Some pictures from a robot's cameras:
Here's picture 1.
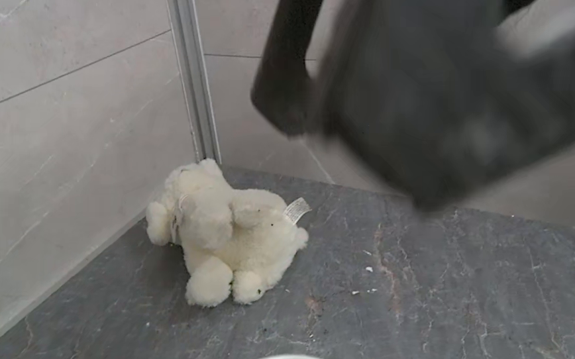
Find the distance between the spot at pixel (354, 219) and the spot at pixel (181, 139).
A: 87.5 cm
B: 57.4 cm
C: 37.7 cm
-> C: 37.7 cm
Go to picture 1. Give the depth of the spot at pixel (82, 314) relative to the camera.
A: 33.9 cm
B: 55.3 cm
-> B: 55.3 cm
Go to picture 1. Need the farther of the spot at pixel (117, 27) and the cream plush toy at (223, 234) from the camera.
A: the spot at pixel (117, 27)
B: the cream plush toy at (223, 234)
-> A: the spot at pixel (117, 27)
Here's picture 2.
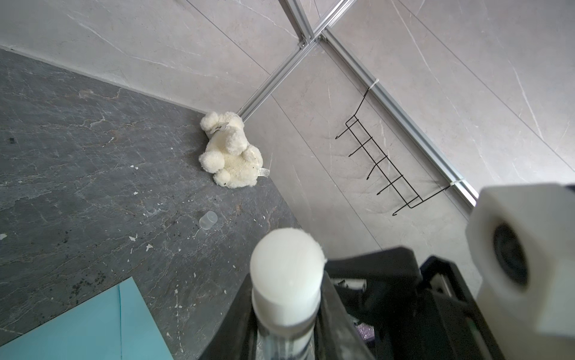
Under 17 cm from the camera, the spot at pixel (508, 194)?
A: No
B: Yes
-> B: Yes
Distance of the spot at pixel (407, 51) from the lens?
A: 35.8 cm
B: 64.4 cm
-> B: 64.4 cm
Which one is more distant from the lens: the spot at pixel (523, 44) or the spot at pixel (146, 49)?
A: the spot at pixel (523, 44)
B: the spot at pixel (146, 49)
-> A: the spot at pixel (523, 44)
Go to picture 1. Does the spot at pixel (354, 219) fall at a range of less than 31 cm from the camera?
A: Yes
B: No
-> B: No
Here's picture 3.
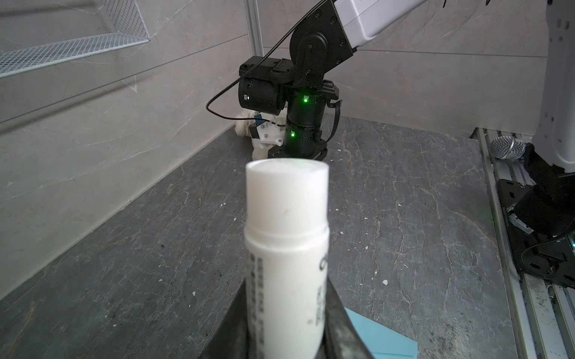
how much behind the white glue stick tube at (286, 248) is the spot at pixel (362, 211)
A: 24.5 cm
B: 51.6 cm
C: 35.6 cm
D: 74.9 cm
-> C: 35.6 cm
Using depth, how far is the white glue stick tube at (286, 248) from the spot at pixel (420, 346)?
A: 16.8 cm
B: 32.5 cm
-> B: 32.5 cm
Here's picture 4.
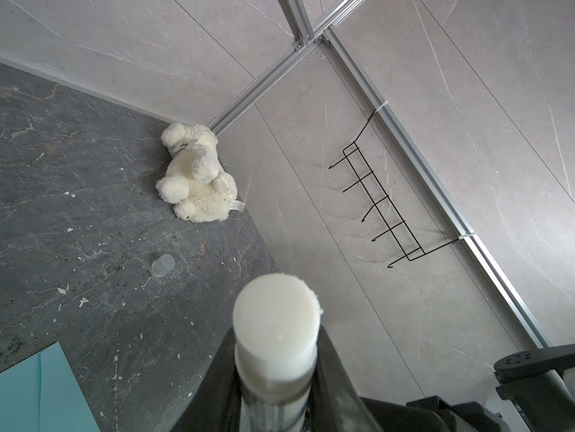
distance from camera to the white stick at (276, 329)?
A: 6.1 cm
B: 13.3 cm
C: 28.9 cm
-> A: 6.1 cm
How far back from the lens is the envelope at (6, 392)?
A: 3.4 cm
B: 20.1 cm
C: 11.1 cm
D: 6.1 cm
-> B: 20.1 cm
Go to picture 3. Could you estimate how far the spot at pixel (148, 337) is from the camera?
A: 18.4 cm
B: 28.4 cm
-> B: 28.4 cm
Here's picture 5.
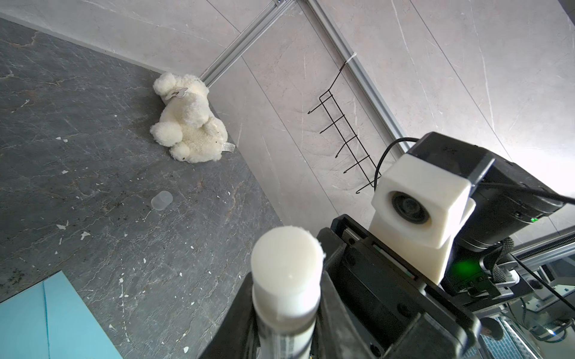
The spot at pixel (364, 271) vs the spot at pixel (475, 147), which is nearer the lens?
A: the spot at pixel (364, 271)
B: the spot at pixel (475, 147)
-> B: the spot at pixel (475, 147)
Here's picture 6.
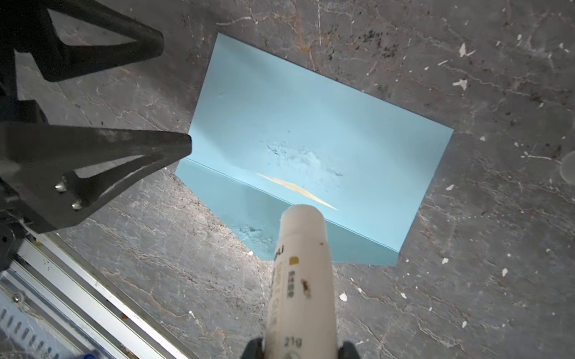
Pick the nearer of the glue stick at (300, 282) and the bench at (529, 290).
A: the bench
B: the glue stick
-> B: the glue stick
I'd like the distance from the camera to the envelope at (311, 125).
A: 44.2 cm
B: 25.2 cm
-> B: 25.2 cm
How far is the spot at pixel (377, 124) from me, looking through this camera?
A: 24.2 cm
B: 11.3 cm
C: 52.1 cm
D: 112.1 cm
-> A: 24.2 cm
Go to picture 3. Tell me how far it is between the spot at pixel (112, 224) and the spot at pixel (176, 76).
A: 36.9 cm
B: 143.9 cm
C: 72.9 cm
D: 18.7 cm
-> A: 36.9 cm
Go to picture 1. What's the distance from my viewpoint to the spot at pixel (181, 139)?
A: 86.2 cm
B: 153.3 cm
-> A: 86.2 cm
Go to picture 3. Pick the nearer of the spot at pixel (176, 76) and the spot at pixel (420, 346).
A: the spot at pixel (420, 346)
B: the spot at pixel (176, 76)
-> A: the spot at pixel (420, 346)
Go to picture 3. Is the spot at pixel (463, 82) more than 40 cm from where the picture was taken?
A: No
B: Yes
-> B: Yes
